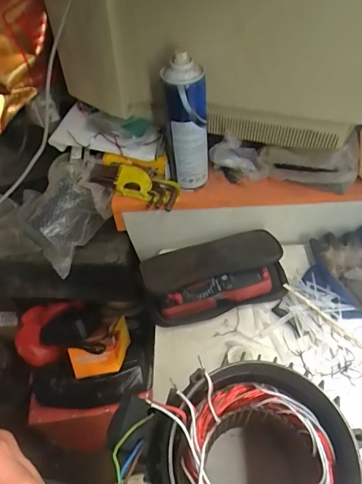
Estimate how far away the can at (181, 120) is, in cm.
58.3
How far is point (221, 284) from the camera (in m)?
0.59
